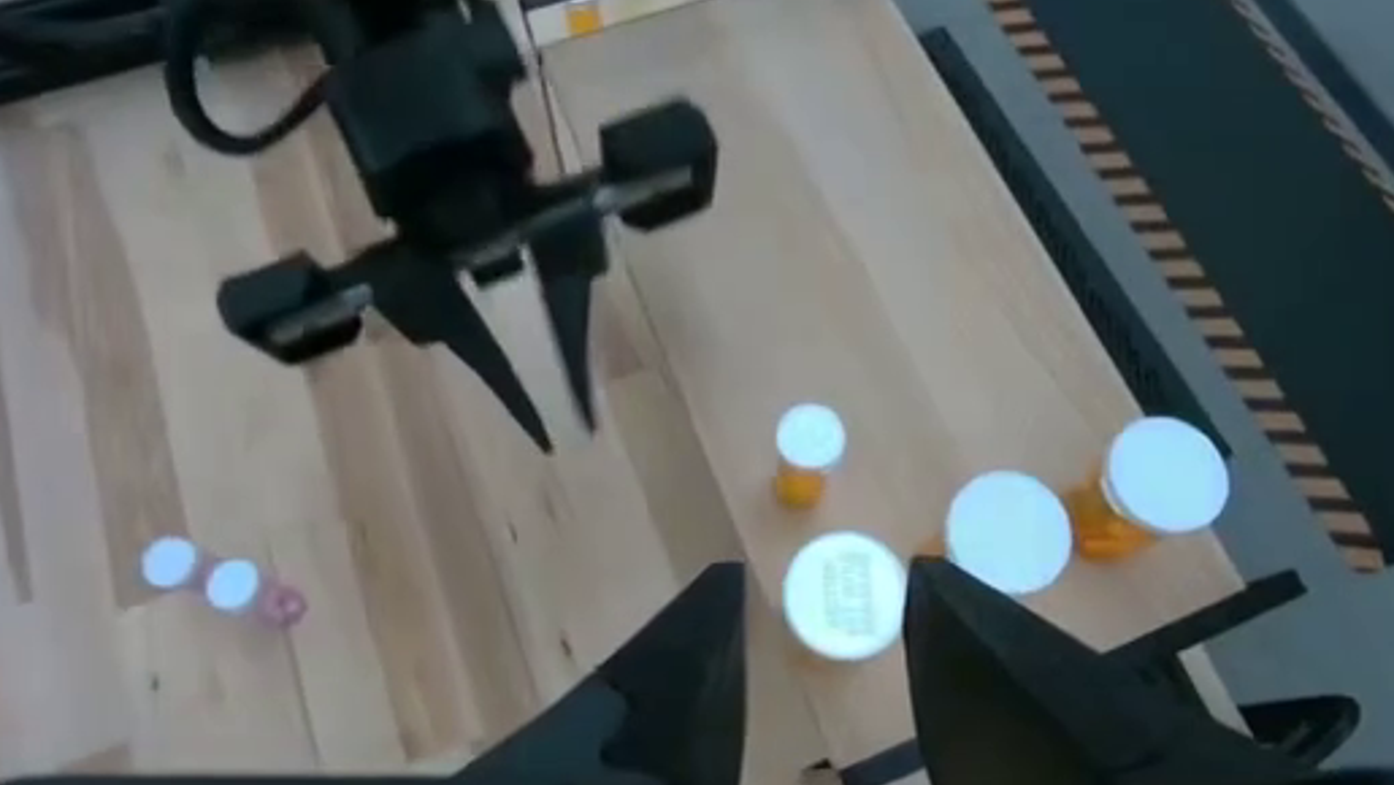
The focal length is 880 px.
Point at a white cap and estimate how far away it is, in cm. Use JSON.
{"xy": [845, 588], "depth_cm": 31.0}
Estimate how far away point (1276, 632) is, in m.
1.346
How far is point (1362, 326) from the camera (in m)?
1.543
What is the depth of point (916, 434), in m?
0.400
